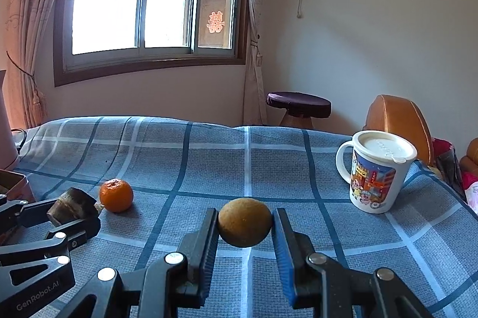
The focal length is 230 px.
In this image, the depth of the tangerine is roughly 25.0cm.
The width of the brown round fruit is 2.6cm.
